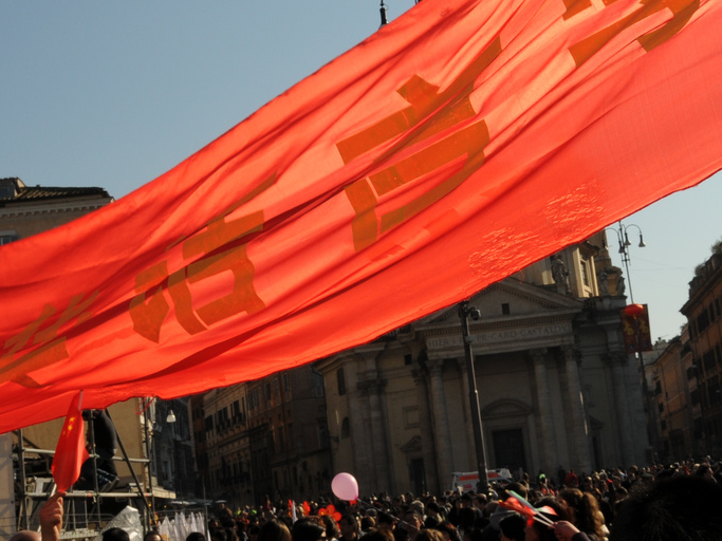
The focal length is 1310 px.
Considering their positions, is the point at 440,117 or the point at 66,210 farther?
the point at 66,210

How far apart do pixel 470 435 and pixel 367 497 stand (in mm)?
6412

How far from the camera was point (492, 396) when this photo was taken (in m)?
72.6

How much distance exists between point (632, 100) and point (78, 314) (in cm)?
204

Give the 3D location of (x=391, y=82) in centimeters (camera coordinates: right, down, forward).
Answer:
(10, -63, 439)

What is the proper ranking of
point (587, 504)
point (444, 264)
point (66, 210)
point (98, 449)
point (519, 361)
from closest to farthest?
1. point (444, 264)
2. point (587, 504)
3. point (98, 449)
4. point (66, 210)
5. point (519, 361)

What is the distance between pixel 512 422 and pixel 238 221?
68927 millimetres

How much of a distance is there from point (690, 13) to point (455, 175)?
0.94 metres

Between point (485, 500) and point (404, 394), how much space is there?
5200 centimetres

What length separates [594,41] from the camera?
14.0ft

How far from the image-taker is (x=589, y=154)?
4.28 m

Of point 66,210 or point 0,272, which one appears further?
point 66,210

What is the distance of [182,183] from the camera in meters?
4.53

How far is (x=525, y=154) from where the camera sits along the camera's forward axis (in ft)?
14.1

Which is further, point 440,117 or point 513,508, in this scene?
point 513,508

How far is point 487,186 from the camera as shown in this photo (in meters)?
4.29

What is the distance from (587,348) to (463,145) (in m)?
70.4

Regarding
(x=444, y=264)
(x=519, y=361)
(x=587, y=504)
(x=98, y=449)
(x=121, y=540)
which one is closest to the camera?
(x=444, y=264)

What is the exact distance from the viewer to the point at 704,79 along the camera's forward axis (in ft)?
13.8

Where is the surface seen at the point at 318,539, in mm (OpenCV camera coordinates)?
(-380, 2454, 12215)

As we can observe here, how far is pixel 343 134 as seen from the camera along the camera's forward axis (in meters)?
4.41

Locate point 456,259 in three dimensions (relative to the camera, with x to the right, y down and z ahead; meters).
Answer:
(0.31, -0.04, 4.27)

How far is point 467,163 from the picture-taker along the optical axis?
428cm
